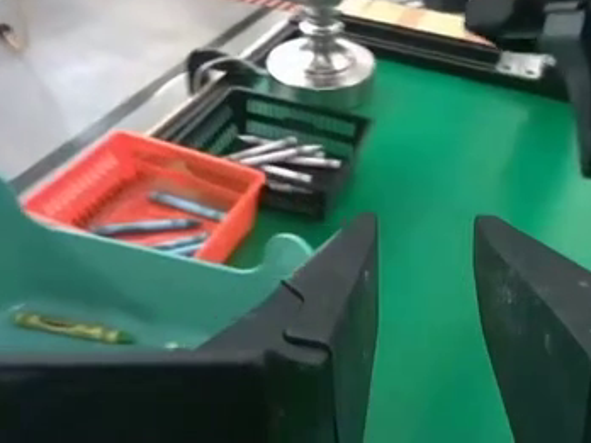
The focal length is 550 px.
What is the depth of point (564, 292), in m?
0.072
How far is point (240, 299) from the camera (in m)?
0.357
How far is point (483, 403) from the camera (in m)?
0.366
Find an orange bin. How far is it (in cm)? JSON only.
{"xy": [133, 165], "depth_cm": 49.4}
